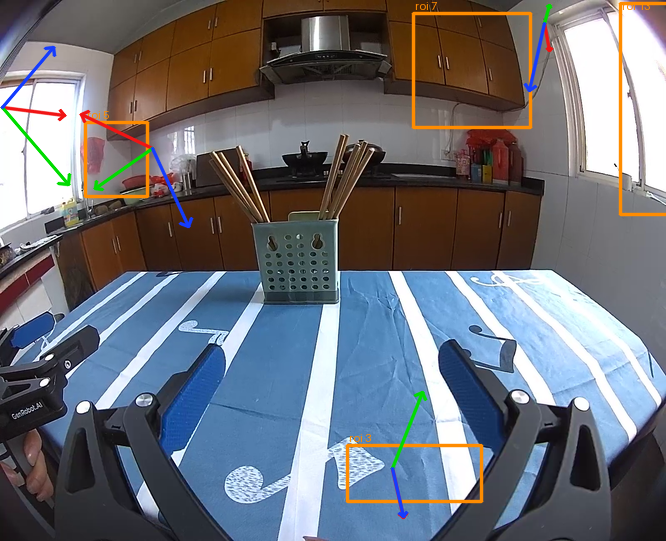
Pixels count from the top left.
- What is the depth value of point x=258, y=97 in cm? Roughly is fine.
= 166
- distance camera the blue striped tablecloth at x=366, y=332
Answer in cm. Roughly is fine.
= 36
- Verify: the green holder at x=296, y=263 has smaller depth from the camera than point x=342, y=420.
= no
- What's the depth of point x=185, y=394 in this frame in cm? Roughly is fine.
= 7
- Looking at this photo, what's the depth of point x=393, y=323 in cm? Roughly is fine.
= 38
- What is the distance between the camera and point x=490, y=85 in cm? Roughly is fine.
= 130
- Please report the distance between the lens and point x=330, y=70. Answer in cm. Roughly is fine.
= 149
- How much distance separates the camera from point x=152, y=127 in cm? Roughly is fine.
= 172
